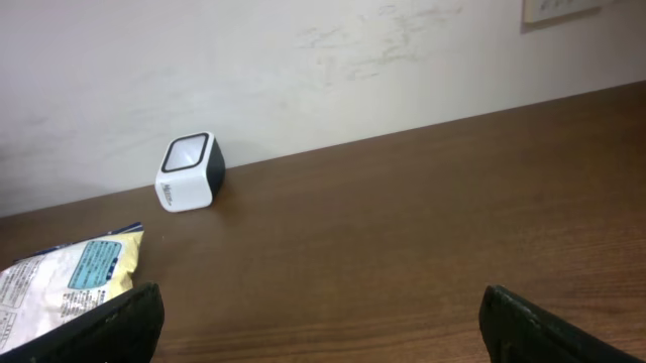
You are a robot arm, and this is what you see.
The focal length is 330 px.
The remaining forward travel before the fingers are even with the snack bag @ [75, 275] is 187 millimeters.
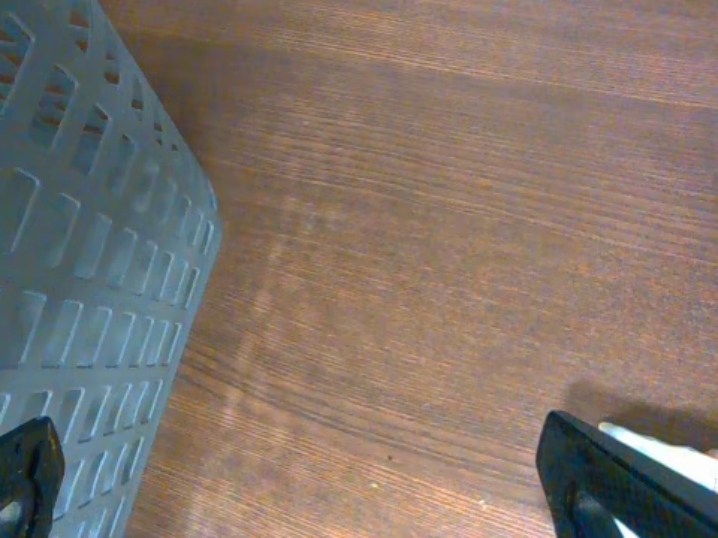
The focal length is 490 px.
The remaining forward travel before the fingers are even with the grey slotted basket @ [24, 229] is 78 millimeters.
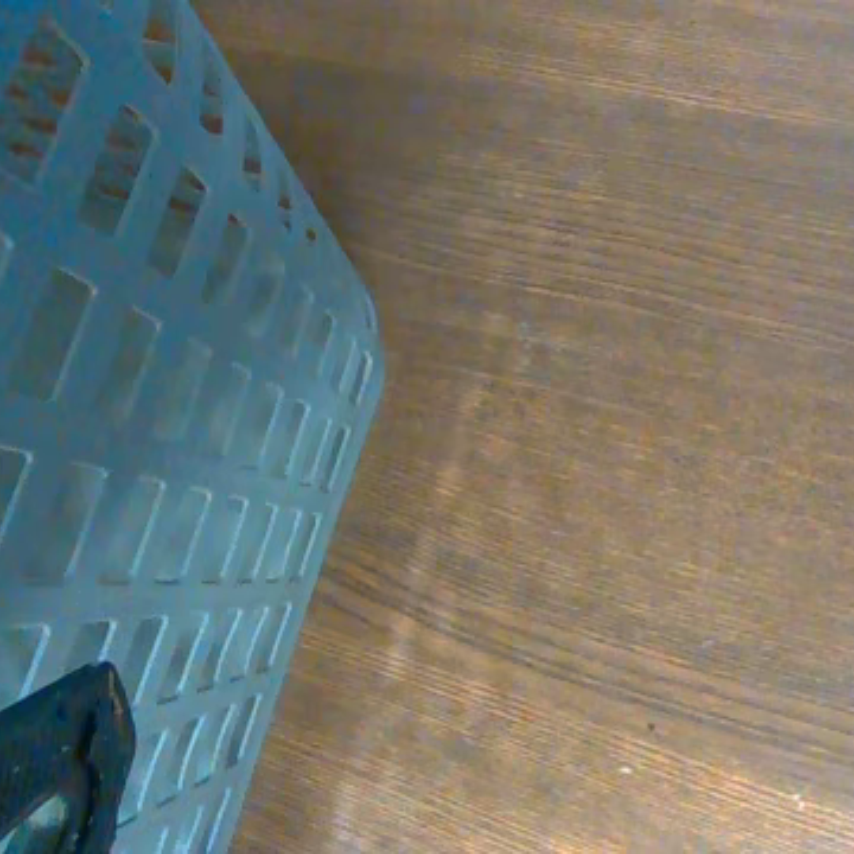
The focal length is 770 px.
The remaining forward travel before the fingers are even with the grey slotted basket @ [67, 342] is 78 millimeters.
